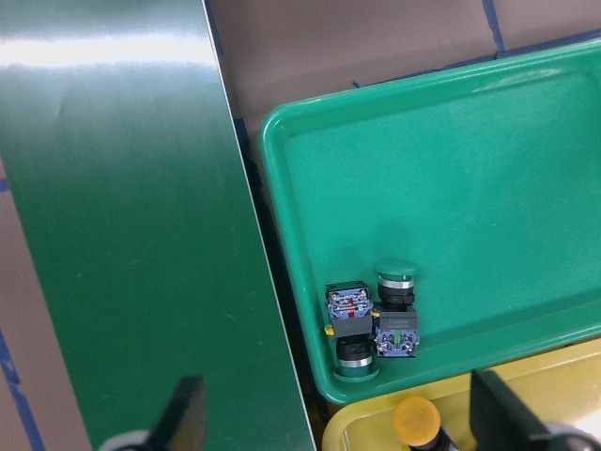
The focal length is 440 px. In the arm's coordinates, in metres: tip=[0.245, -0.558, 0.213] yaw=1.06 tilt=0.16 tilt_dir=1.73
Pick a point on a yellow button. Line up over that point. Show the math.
Yellow button: at (416, 417)
Spot straight below the gripper: (287, 290)
Offset right in the image ≈ 0.098 m
Offset up in the image ≈ -0.099 m
Image right, in the arm's axes = (cos(yaw), sin(yaw)) = (cos(1.06), sin(1.06)) = (0.489, 0.872)
Image up, in the arm's axes = (-sin(yaw), cos(yaw)) = (-0.872, 0.489)
Move = offset right × image right + offset up × image up = 0.098 × (0.489, 0.872) + (-0.099) × (-0.872, 0.489) = (0.134, 0.037) m
Goal = tip + move = (0.245, -0.558) + (0.134, 0.037) = (0.379, -0.521) m
Distance to move = √(0.134² + 0.037²) = 0.139 m
Lined up already (within 0.02 m)? 0.139 ≥ 0.02, so no
